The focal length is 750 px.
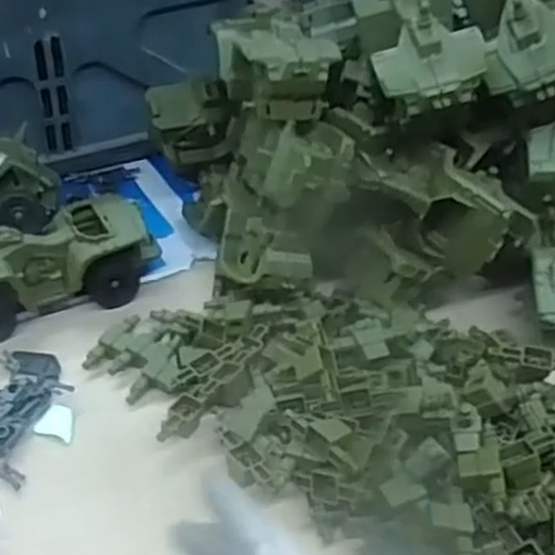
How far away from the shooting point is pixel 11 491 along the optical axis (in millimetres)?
499

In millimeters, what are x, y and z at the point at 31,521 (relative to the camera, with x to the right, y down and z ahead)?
(-168, 166, 483)

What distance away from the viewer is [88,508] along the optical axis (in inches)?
19.73

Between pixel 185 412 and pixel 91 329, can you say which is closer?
pixel 185 412

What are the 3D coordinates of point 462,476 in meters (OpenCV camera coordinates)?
(0.116, 0.126, 0.475)

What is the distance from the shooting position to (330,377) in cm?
53.8

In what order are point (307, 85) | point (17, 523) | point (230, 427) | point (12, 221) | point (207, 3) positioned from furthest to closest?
point (207, 3), point (12, 221), point (307, 85), point (230, 427), point (17, 523)

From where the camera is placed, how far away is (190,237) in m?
0.752

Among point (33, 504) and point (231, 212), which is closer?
point (33, 504)

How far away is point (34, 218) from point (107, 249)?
99 millimetres

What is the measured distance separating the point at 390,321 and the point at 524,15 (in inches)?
9.47

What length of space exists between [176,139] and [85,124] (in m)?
0.134

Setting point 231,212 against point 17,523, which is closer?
point 17,523

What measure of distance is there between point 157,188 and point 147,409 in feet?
1.043

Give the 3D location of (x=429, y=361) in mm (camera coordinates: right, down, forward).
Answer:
(113, 65, 579)

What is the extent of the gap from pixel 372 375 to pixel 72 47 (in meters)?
0.438

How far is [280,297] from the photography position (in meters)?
0.648

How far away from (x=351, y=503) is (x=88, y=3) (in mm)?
523

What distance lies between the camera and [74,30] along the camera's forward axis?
0.740 meters

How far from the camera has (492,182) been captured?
64.7 centimetres

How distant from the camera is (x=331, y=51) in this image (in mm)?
609

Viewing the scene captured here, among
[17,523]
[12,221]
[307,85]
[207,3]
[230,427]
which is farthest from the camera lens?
[207,3]

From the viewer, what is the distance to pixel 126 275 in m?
0.659
